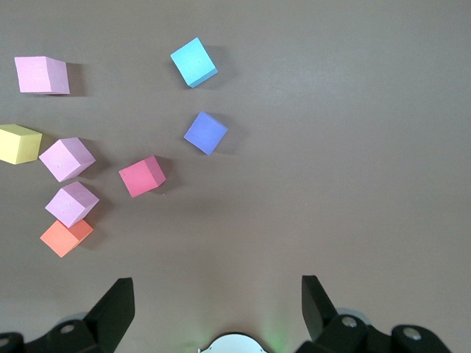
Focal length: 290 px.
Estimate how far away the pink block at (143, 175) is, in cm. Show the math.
Real span: about 7.7 cm
Edges: (125, 185), (160, 168)
Span in pixels = sqrt((160 - 125)^2 + (185 - 168)^2) = 39 px
Depth = focal length * real span / span in pixels = 290 * 7.7 / 39 = 57.3 cm
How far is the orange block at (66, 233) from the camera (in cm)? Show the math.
Real span: about 6.4 cm
Edges: (55, 222), (77, 244)
Span in pixels = sqrt((77 - 55)^2 + (244 - 222)^2) = 31 px
Depth = focal length * real span / span in pixels = 290 * 6.4 / 31 = 59.9 cm
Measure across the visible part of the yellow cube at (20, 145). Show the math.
Real span: about 7.5 cm
Edges: (20, 126), (20, 162)
Span in pixels = 162 - 126 = 36 px
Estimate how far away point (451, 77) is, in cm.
55.1
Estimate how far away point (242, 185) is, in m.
0.614
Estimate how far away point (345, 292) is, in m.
0.663
